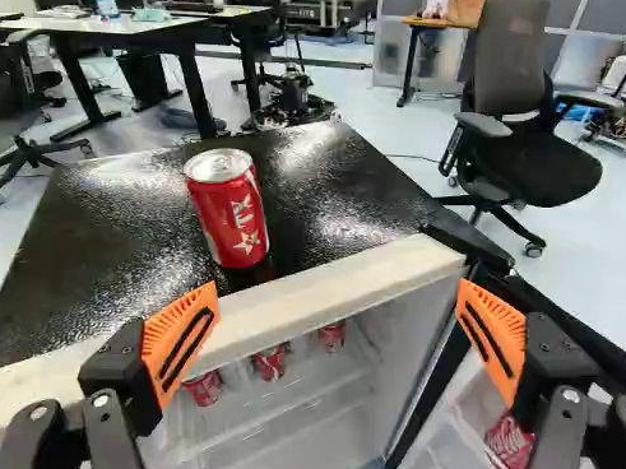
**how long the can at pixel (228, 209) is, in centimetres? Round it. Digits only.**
11

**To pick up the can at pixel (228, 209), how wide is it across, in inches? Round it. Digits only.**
2

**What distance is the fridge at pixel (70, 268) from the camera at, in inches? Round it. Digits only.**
11

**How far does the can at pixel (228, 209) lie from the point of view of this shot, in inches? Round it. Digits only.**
10

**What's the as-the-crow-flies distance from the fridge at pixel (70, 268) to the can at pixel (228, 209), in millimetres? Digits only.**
181

